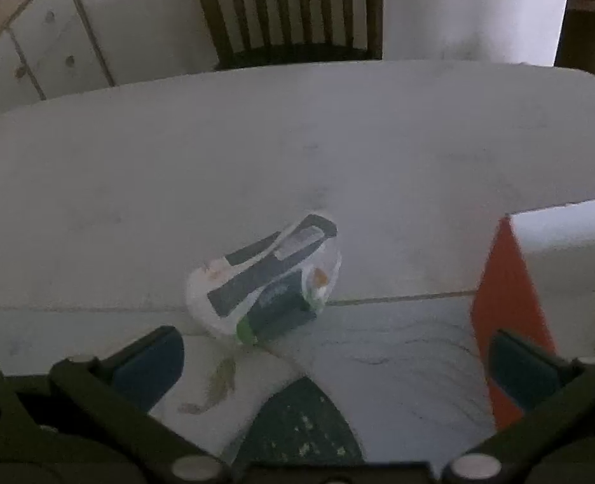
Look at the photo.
The depth of the spot at pixel (79, 336) is 35cm.
Of the spot at pixel (182, 159) and the spot at pixel (84, 294), the shallower in depth is the spot at pixel (84, 294).
The distance between the lens and the spot at pixel (200, 258) is 37cm.
Between the spot at pixel (82, 264) and the spot at pixel (438, 273), the one more in the foreground is the spot at pixel (438, 273).
Judging by eye, the spot at pixel (587, 65) is 164cm from the camera.
